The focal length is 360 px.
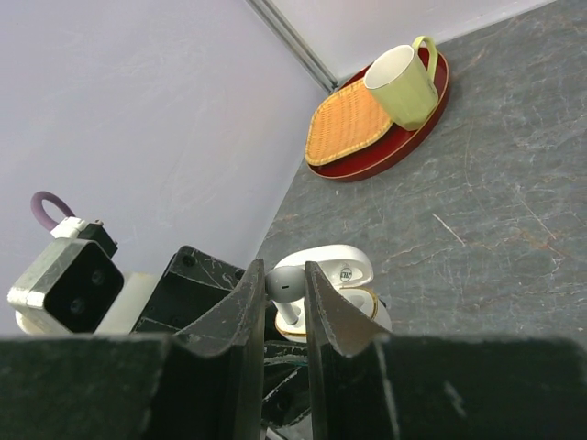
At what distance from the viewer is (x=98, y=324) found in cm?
19.5

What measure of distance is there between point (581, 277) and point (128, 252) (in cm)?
63.6

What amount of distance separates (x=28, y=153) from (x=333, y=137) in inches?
20.17

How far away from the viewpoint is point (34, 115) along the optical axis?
54.3cm

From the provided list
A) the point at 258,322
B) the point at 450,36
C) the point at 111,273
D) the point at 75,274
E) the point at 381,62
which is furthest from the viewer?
the point at 450,36

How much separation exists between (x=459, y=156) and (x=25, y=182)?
638mm

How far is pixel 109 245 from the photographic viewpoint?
0.21 m

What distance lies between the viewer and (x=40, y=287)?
165 millimetres

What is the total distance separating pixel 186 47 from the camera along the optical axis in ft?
2.26

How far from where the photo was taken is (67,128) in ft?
1.87

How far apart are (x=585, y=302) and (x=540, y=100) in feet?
0.89

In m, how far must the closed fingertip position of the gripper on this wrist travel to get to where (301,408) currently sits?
0.09

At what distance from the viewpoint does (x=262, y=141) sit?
0.81 metres

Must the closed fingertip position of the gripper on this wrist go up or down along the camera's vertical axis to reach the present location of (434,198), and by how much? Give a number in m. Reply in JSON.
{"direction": "up", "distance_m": 0.051}

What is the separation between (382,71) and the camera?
52.8cm

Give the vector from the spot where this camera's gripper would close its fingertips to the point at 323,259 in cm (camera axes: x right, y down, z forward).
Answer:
(1.6, -0.3, 1.5)

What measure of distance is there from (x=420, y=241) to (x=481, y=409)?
0.46 m

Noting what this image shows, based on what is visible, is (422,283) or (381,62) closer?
(422,283)

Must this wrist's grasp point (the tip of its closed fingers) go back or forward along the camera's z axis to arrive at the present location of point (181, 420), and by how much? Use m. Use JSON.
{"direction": "back", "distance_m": 0.113}

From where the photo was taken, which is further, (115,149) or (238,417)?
(115,149)

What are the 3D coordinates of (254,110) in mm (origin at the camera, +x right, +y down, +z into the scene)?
(-82, -243, 791)

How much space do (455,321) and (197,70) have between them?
63.2 cm

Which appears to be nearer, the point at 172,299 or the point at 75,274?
the point at 75,274

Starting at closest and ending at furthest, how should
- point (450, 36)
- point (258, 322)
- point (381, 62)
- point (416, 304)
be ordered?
point (258, 322), point (416, 304), point (381, 62), point (450, 36)

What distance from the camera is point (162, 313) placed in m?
0.20

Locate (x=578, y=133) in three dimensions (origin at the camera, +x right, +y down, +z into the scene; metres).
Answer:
(0.321, -0.098, 0.398)

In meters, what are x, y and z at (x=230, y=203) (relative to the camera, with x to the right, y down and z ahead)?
(-0.129, -0.035, 0.759)
